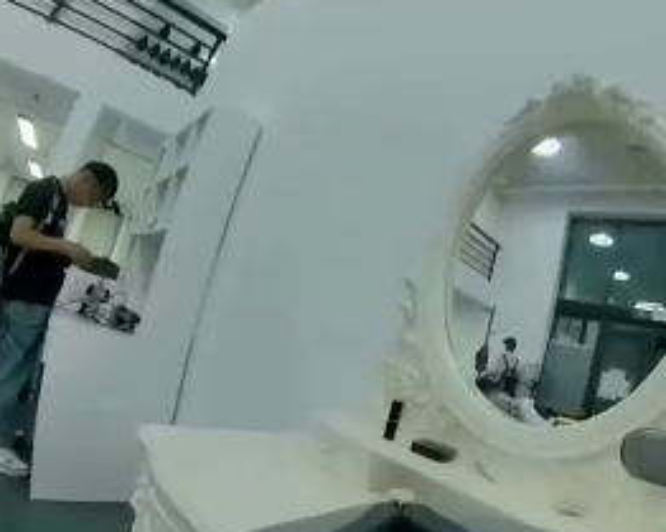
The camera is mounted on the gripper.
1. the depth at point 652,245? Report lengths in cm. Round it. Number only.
47
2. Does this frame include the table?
Yes
